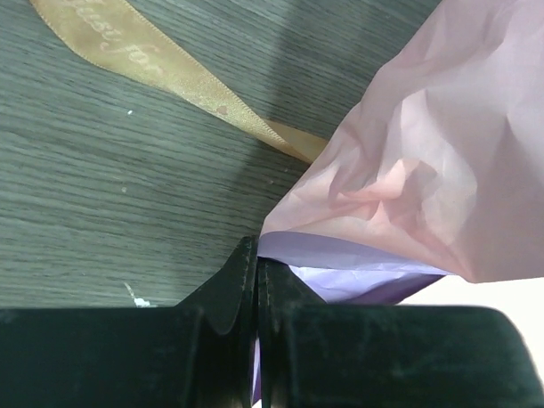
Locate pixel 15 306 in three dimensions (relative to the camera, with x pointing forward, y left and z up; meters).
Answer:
(0.144, 0.098, -0.039)

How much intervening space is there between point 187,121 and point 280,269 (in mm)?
77

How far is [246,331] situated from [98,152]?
0.101 m

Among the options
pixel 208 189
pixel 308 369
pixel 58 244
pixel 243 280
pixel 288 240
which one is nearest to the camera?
pixel 308 369

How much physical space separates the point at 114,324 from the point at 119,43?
12.5 cm

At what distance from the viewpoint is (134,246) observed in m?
0.158

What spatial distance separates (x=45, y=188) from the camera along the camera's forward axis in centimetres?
13.9

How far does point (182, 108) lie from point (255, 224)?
62 mm

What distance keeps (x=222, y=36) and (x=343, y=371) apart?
14.9cm

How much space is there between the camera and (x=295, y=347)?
33mm

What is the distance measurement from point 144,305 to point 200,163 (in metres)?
0.066

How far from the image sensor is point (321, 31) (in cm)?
17.1

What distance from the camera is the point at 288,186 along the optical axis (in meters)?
0.183

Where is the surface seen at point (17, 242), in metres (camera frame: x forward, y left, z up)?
(0.139, 0.094, -0.014)

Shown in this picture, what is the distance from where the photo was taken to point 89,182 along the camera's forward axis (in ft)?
0.475

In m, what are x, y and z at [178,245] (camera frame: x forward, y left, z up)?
(0.166, 0.041, -0.018)

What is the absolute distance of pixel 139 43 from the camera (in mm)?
132

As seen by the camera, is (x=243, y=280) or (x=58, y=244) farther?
(x=58, y=244)

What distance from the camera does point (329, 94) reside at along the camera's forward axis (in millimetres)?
181

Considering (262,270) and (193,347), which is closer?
(193,347)

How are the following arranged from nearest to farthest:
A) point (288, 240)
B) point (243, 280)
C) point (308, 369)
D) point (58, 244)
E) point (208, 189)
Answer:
point (308, 369) < point (243, 280) < point (288, 240) < point (58, 244) < point (208, 189)

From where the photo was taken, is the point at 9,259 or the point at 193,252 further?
the point at 193,252

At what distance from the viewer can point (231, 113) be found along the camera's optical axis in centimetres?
15.7
